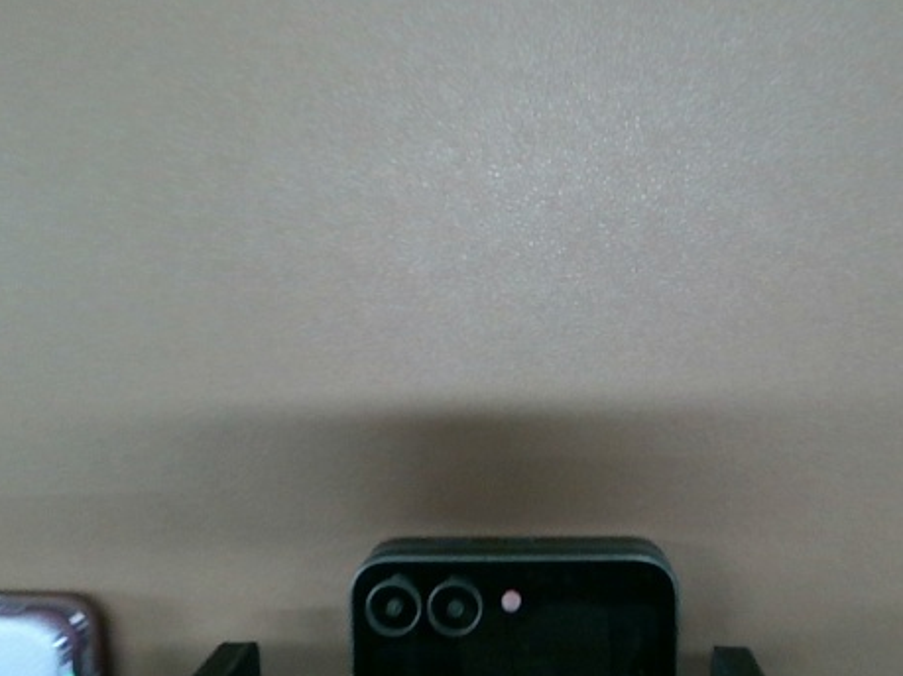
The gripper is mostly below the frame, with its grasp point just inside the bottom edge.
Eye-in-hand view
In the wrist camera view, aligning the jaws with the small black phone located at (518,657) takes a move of 0.7 cm right and 0.2 cm up.
